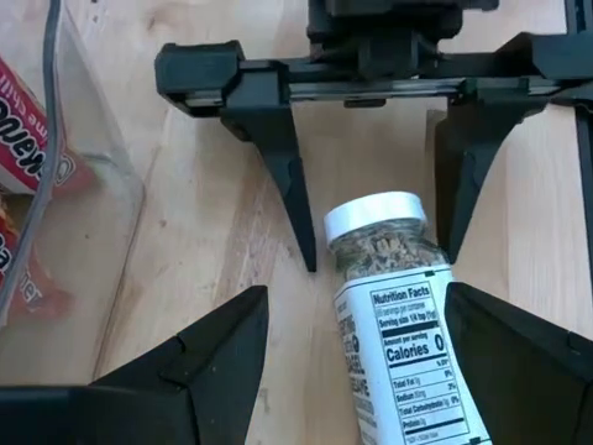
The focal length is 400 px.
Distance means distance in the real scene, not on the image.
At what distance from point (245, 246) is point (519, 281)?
0.455 ft

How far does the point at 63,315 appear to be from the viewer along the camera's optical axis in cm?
18.1

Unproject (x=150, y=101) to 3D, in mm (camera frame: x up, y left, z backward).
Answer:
(66, 80, -223)

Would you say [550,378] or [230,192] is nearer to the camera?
[550,378]

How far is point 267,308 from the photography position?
106mm

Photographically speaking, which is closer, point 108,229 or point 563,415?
point 563,415

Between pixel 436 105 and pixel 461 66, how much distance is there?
5.5 centimetres

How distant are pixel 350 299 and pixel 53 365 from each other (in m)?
0.129

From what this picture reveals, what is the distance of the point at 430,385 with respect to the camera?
13.6 cm

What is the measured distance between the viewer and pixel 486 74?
0.176 m

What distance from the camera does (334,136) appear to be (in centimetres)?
22.0

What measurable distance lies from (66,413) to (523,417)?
0.074 m

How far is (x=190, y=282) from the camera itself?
189 mm

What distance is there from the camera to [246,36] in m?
0.242

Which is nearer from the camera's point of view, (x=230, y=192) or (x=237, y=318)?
(x=237, y=318)

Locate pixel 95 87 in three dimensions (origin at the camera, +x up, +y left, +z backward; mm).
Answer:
(74, 110, -224)

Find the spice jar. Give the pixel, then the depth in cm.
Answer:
[394,328], 14.3 cm

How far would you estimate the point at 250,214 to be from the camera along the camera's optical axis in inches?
7.97
